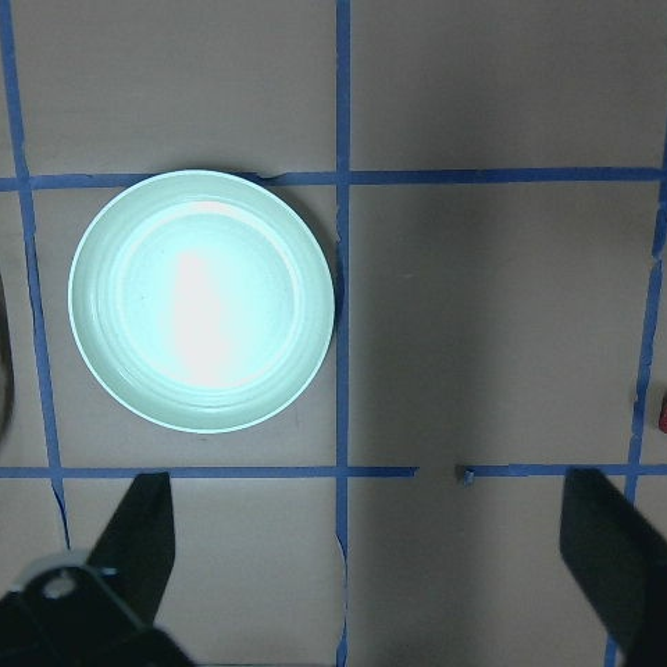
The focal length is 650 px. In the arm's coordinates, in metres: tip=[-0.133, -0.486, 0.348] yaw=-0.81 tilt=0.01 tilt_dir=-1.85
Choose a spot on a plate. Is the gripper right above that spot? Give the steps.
Plate: pixel (202, 288)
Going straight down, the gripper lands at: (343, 287)
Gap right in the image ≈ -0.107 m
Gap up in the image ≈ 0.002 m
Image right, in the arm's axes = (cos(yaw), sin(yaw)) = (cos(-0.81), sin(-0.81)) = (0.689, -0.724)
Image up, in the arm's axes = (-sin(yaw), cos(yaw)) = (0.724, 0.689)
Move = gap right × image right + gap up × image up = -0.107 × (0.689, -0.724) + 0.002 × (0.724, 0.689) = (-0.072, 0.079) m
Goal = tip + move = (-0.133, -0.486) + (-0.072, 0.079) = (-0.205, -0.407) m
Length of the move = √((-0.072)² + 0.079²) = 0.107 m
Lined up (within 0.02 m)? 0.107 ≥ 0.02, so no
